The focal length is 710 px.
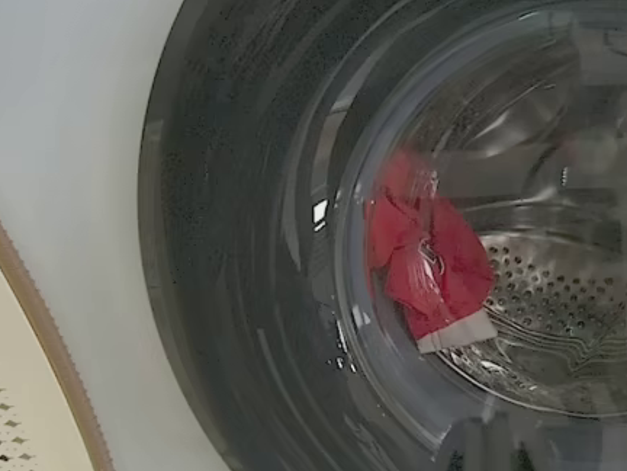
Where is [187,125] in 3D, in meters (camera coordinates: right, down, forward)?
(-0.055, -0.049, 0.357)

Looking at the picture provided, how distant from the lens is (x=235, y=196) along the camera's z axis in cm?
36.6

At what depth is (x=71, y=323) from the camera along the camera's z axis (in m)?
0.47

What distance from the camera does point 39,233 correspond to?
1.488 ft

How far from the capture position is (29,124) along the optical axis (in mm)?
427

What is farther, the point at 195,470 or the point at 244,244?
the point at 195,470

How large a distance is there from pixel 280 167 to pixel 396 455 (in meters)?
0.18

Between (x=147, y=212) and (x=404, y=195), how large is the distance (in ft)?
0.44

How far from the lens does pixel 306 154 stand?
360 millimetres

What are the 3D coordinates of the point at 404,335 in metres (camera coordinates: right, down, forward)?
(0.056, 0.064, 0.457)

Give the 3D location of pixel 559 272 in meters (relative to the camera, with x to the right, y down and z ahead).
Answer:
(0.150, 0.022, 0.425)

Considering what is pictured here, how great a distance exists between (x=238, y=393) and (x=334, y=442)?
0.197 ft

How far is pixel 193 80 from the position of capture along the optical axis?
34.7cm

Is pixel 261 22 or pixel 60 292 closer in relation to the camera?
pixel 261 22

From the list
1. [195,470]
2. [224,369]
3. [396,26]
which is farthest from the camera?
[195,470]

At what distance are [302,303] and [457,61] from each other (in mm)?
150

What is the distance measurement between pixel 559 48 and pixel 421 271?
16.5 cm

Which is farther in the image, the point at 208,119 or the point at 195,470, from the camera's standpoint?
the point at 195,470

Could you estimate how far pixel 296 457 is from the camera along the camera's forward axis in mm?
410

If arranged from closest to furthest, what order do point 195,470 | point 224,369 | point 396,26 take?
point 396,26 → point 224,369 → point 195,470

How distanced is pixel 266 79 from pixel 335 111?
0.112 ft

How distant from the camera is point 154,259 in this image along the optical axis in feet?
1.29

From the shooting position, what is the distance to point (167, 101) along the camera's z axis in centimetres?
35.6
